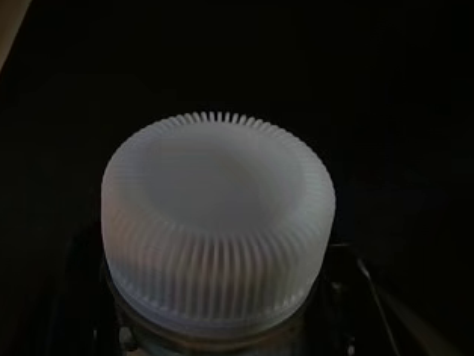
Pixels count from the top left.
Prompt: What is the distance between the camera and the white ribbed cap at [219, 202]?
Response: In camera coordinates, the white ribbed cap at [219, 202] has a depth of 2.7 in.

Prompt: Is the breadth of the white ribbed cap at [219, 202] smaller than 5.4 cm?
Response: Yes.

